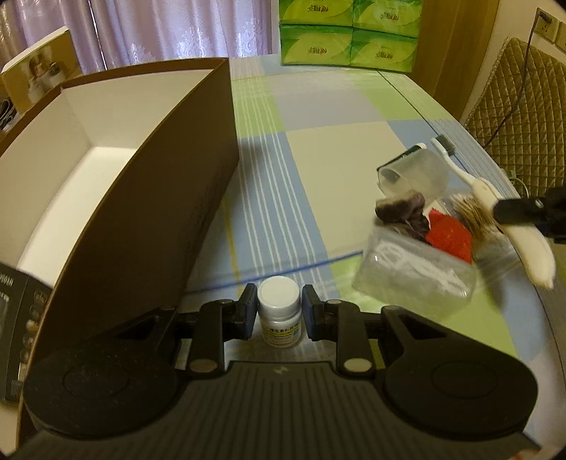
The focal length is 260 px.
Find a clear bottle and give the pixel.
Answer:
[413,173]

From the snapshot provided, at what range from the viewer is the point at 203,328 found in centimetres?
8.0

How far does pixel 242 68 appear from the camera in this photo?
0.42 meters

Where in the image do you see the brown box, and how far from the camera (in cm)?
(141, 197), 12.5 cm

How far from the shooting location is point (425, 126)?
13.00 inches

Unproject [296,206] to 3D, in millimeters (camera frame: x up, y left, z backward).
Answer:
(19, -14, -246)

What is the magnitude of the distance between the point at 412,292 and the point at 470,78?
88.9 cm

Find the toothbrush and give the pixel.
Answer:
(524, 248)

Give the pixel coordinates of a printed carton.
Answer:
(39, 67)

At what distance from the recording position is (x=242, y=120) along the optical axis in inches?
12.75

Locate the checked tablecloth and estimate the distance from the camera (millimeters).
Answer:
(335, 141), 300 millimeters

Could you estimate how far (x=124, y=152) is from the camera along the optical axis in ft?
0.96

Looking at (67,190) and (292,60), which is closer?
(67,190)

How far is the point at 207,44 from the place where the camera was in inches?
41.11

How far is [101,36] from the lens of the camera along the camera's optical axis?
765 millimetres

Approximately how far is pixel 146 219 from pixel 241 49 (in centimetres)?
131.1

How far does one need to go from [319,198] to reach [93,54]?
4.421ft

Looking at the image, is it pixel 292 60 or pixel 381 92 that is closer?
pixel 381 92

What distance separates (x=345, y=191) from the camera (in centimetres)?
25.7

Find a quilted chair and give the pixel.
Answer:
[513, 105]

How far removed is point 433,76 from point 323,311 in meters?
0.81

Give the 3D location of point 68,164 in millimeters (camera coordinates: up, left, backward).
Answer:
(85, 293, -267)
